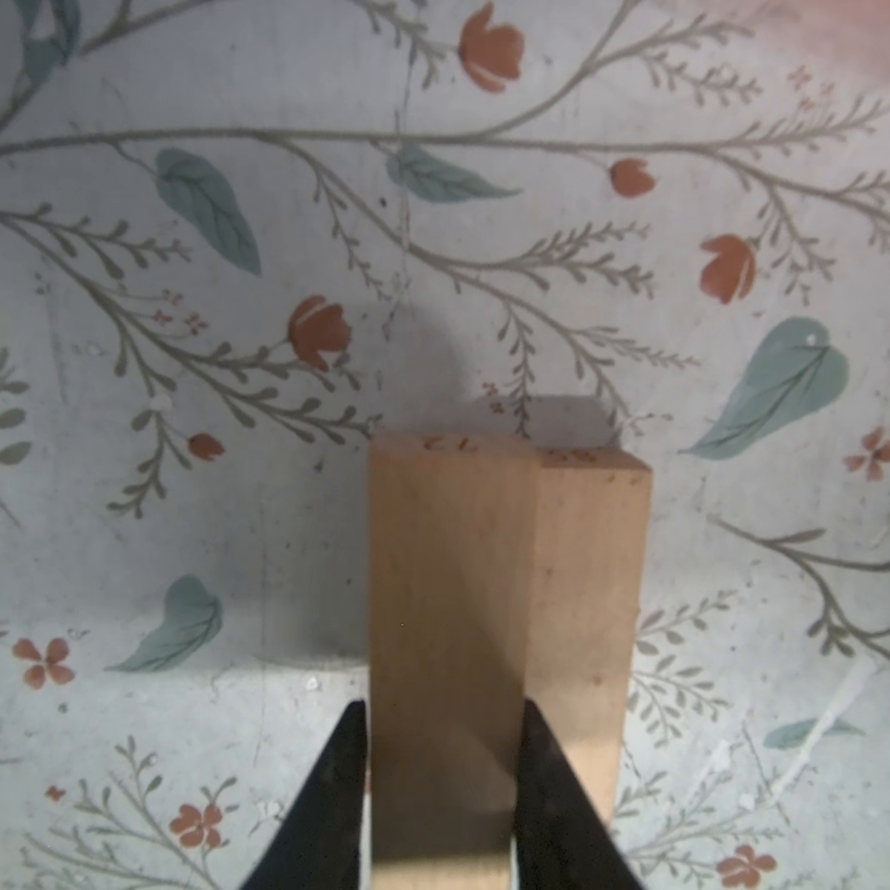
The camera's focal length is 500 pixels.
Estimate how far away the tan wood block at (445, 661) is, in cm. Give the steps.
Real size ≈ 2.4 cm
Edges: (371, 661), (524, 661)
Size in pixels = 524 - 371 = 153 px
Distance = focal length × real size / size in pixels = 500 × 2.4 / 153 = 7.8 cm
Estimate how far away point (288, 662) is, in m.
0.109
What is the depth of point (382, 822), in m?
0.084
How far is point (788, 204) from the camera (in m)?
0.092
